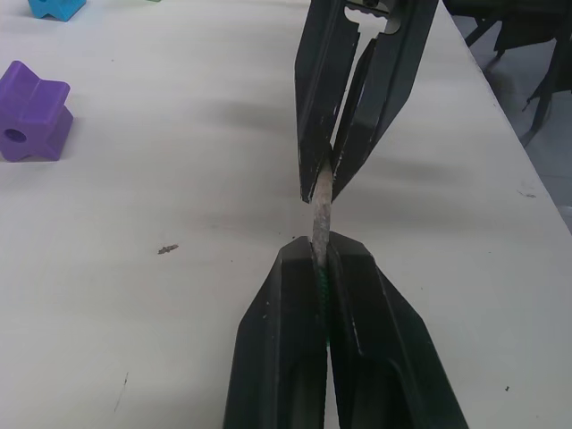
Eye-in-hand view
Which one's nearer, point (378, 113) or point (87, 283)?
Should be point (378, 113).

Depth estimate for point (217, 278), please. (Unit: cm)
It's about 12.2 cm away.

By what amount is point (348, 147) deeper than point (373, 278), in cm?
2.8 cm, approximately.

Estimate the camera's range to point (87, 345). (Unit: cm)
About 10.7 cm.

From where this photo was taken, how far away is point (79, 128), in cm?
Estimated at 16.8 cm.

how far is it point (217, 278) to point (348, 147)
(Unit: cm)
Estimated: 6.2 cm.

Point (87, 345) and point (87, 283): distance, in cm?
About 2.1 cm.

